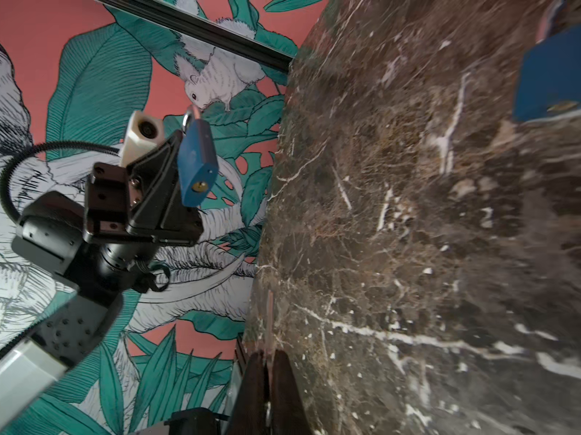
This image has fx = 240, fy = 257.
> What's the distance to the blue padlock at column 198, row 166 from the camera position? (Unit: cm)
15.1 centimeters.
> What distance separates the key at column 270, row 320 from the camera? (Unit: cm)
46.5 centimeters.
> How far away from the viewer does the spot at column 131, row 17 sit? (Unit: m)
0.576 meters.
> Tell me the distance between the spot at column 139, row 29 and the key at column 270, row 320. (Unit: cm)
71.7 centimeters.
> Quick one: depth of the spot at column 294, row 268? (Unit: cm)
41.0 centimeters.
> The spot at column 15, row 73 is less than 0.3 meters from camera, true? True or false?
False.
